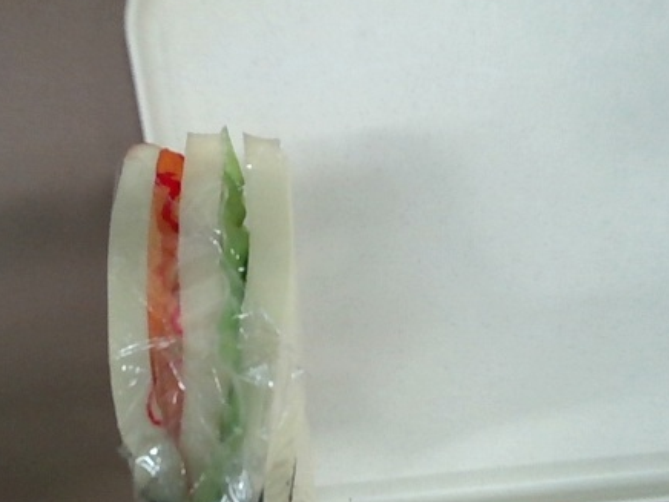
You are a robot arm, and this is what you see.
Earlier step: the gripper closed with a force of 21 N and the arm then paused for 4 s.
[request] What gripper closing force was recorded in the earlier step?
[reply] The gripper closed with a force of 21 N.
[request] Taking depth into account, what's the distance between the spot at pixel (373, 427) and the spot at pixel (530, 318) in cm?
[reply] about 8.8 cm
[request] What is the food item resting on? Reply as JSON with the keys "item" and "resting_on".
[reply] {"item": "sandwich", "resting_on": "white tray"}
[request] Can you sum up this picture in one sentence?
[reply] A sandwich with orange-red and green fillings, wrapped in clear plastic, lies at the left side of a white tray on a brownish surface.
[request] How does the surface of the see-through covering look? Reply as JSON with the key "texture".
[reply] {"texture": "crinkled and shiny"}
